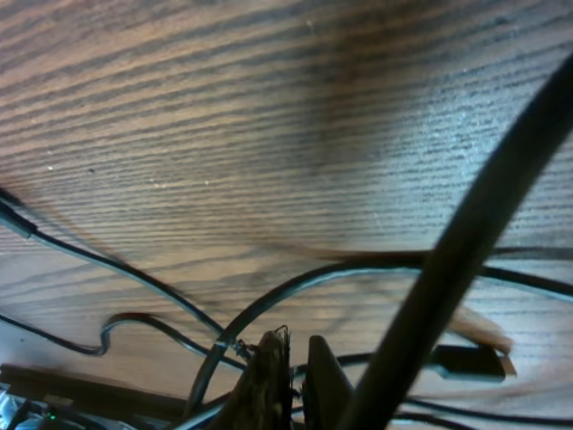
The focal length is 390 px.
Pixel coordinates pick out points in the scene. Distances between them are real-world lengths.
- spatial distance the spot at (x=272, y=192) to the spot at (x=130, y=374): 28.1 cm
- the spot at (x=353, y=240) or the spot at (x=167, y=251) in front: the spot at (x=353, y=240)
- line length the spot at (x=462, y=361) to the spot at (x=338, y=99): 10.8 cm
